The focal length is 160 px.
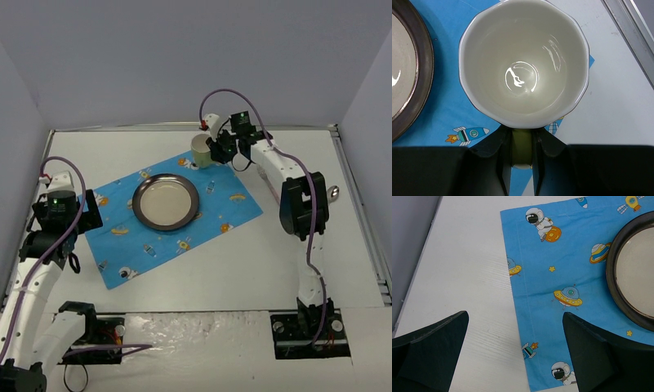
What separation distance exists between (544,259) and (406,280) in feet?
1.014

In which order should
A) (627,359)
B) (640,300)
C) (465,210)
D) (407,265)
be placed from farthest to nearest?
1. (407,265)
2. (465,210)
3. (640,300)
4. (627,359)

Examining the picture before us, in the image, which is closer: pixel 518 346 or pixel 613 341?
pixel 613 341

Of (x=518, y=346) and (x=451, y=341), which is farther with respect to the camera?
(x=518, y=346)

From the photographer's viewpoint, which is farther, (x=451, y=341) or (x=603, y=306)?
(x=603, y=306)

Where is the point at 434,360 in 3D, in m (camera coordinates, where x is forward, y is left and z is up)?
(0.092, 0.050, -0.037)

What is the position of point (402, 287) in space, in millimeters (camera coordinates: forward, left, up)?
(352, 265, 20)

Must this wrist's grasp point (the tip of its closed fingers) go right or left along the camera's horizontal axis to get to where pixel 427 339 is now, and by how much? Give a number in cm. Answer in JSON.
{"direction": "left", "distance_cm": 4.5}

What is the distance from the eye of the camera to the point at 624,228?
0.941ft

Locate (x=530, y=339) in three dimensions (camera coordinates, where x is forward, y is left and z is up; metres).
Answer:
(0.307, -0.020, -0.083)

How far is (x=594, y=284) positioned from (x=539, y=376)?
0.207 m

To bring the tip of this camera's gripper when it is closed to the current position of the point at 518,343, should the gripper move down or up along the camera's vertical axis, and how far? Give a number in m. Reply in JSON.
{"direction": "down", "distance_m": 0.073}

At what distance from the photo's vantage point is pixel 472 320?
1.031 ft

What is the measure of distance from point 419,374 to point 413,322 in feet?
0.954

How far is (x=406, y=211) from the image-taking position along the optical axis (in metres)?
0.309

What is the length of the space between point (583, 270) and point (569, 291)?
0.050 meters

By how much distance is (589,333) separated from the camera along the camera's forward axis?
91mm

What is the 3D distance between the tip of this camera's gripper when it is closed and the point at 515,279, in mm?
172

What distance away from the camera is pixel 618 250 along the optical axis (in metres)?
0.293

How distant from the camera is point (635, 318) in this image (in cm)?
28.2

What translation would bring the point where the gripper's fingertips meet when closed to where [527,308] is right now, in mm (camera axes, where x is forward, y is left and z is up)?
(161, -18, -6)

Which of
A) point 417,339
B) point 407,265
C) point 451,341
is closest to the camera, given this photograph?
point 417,339

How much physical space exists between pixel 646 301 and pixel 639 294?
19mm

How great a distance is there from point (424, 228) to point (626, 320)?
473 mm

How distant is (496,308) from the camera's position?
0.314 meters

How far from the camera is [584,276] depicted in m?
0.309

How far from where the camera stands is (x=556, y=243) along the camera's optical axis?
314mm
